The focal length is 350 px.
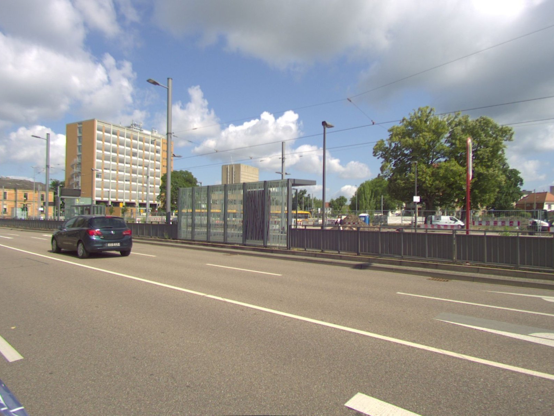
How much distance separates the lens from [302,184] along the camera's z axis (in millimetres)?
13935

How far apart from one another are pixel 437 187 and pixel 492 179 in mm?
9339

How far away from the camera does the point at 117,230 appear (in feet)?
35.7

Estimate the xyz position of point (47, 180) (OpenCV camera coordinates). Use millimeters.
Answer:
(-21521, -2498, 31483)

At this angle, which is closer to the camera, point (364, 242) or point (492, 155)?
point (364, 242)

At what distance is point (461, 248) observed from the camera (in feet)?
31.6

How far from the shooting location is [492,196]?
56.0 m

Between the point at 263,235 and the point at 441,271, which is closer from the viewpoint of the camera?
the point at 441,271

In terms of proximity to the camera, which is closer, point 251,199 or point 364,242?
point 364,242

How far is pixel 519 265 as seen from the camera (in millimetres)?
8807

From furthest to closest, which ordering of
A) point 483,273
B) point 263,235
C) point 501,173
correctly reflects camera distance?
point 501,173, point 263,235, point 483,273

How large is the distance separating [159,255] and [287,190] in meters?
5.78

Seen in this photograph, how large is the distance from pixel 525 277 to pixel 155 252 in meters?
13.1

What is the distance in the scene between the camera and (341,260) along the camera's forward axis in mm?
11671

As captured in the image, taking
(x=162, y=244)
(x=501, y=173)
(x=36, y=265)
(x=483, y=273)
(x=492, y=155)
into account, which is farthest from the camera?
(x=492, y=155)

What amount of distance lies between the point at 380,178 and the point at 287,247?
52.9m

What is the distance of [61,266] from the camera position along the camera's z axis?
9956mm

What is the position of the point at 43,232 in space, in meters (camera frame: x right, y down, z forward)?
(-21.23, 2.13, 30.61)

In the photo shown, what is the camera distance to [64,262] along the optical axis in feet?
35.6

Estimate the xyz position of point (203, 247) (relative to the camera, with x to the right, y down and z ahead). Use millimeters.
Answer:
(-3534, 1843, 16324)

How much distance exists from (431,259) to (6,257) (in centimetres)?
1427

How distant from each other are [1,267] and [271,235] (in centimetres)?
883

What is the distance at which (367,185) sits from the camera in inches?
2119
